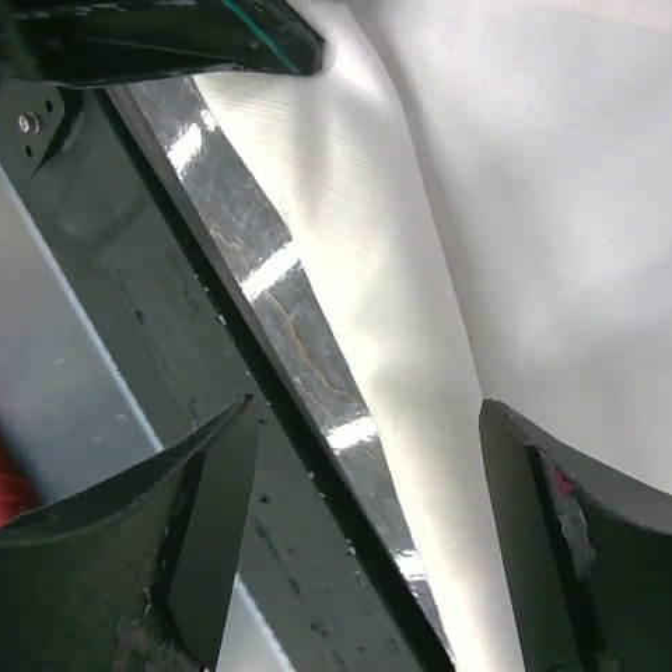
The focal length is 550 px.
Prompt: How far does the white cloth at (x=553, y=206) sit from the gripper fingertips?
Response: Close to 8.3 cm.

